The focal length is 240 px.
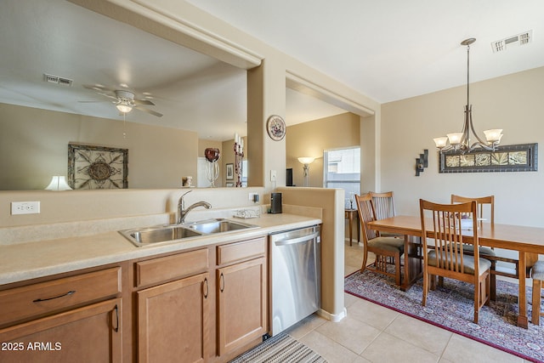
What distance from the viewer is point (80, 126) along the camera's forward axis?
501 cm

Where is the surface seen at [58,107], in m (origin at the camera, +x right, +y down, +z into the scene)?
(-4.13, -1.43, 4.65)

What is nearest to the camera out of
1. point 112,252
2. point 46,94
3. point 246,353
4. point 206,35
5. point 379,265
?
point 112,252

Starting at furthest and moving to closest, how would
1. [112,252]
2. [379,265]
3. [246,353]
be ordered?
[379,265]
[246,353]
[112,252]

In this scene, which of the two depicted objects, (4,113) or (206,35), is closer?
(206,35)

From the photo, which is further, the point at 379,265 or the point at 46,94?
the point at 46,94

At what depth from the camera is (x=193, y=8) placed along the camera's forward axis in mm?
2053

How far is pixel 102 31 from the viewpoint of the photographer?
2318 mm

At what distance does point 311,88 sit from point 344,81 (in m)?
0.74

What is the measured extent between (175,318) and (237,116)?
4551 millimetres

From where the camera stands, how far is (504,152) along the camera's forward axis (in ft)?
11.0

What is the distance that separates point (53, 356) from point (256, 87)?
2547mm

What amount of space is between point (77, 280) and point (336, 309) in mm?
1929

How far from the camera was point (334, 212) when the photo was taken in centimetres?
213

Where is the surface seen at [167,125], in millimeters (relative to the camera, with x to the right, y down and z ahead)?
(-2624, -1414, 6070)

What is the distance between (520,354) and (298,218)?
1.84m

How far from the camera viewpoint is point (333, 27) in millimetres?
2348

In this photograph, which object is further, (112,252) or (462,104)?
(462,104)

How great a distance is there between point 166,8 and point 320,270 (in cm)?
256

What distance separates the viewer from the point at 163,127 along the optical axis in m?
6.04

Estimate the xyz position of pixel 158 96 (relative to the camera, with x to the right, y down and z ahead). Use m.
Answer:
(-1.93, -1.45, 4.10)

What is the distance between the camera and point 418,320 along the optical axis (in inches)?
85.4

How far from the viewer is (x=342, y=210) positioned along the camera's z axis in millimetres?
2221
